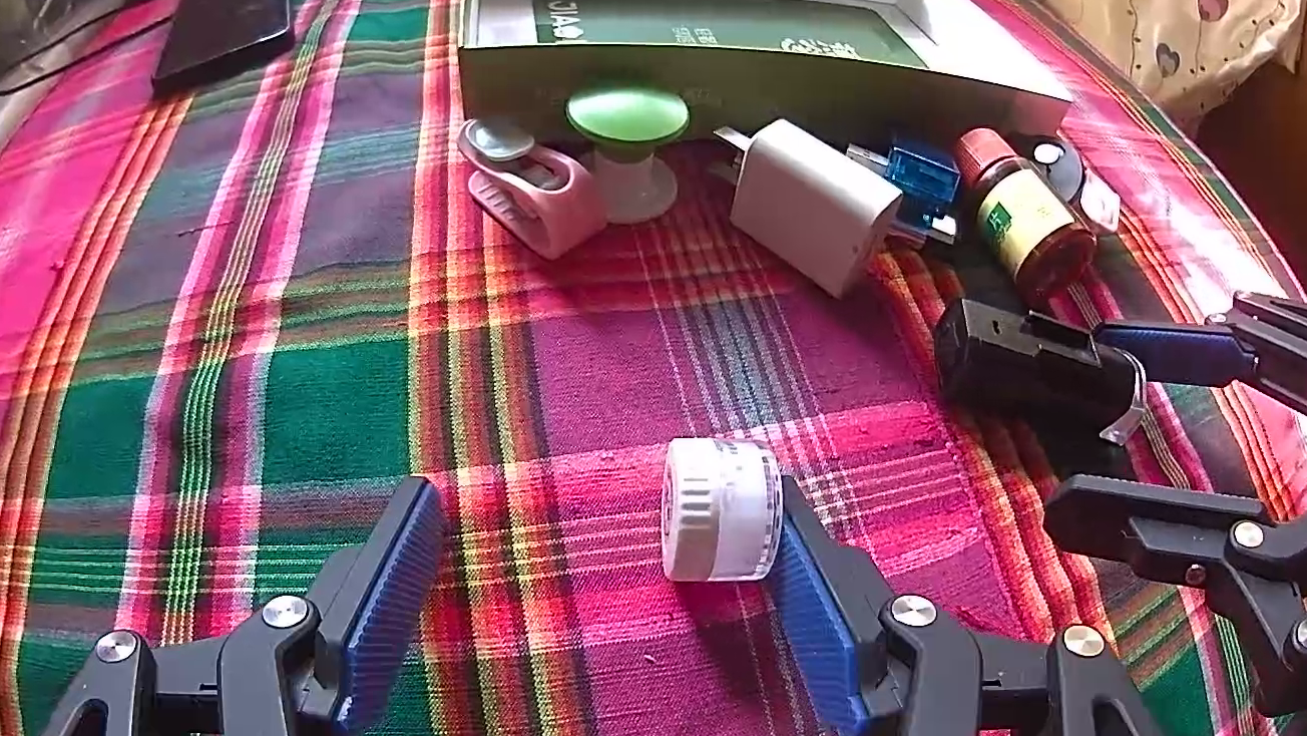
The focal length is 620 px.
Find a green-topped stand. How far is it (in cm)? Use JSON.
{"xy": [627, 120], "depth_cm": 15.6}
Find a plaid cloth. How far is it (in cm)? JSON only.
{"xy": [187, 333], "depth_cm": 14.7}
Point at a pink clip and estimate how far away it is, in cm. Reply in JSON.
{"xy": [533, 189], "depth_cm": 15.2}
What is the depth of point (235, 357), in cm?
14.3
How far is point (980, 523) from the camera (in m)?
0.12
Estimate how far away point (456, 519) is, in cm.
12.2
